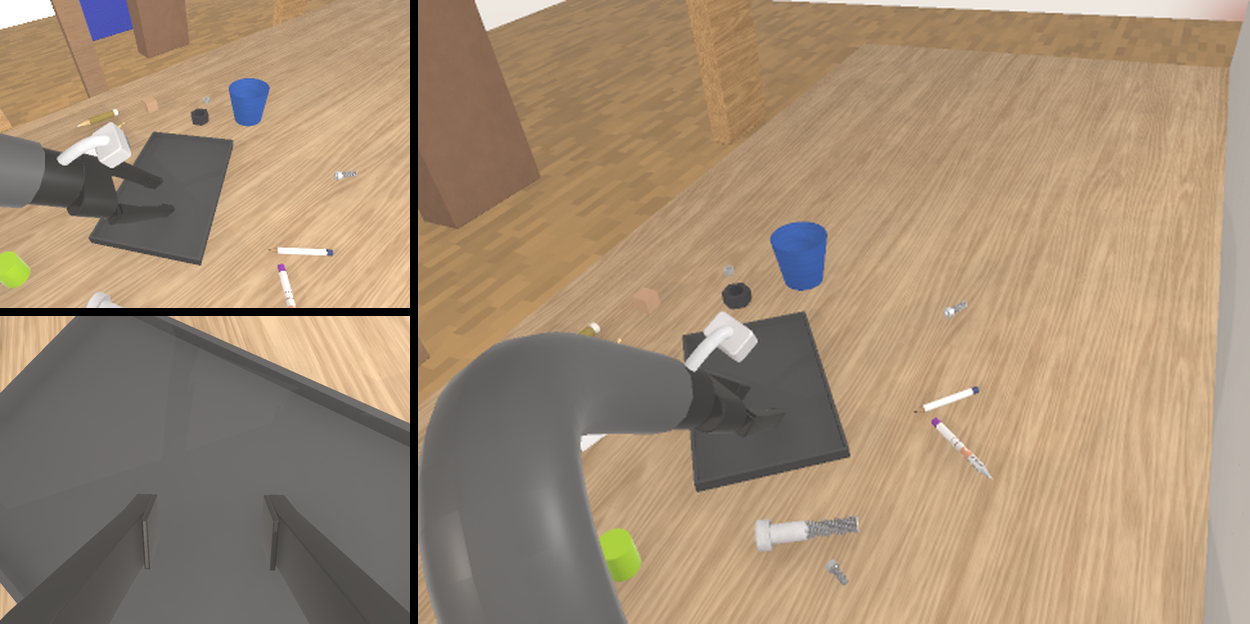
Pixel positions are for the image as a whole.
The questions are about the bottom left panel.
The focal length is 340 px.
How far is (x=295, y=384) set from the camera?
18.4 cm

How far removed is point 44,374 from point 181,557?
0.169m

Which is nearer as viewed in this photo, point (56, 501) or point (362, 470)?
point (362, 470)

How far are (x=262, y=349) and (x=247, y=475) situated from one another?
0.283 ft

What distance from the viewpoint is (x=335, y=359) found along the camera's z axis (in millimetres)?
197

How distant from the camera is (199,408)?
202 mm

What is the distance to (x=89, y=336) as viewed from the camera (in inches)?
9.77

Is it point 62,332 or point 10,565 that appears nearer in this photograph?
point 10,565

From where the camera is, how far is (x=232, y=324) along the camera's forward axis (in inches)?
8.88

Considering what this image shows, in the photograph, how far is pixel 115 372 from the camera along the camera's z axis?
228 mm

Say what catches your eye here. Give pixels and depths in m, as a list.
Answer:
- tray [201, 466]: 0.186 m

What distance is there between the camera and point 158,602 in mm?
163

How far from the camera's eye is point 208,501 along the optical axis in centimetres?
17.7

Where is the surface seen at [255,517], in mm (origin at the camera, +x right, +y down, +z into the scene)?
(25, 24, 168)

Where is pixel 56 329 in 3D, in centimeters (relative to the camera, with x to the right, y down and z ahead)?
(-11.6, -10.9, 26.5)

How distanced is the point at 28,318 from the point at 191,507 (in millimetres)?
223

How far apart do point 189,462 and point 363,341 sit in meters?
0.124

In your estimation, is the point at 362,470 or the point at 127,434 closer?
the point at 362,470
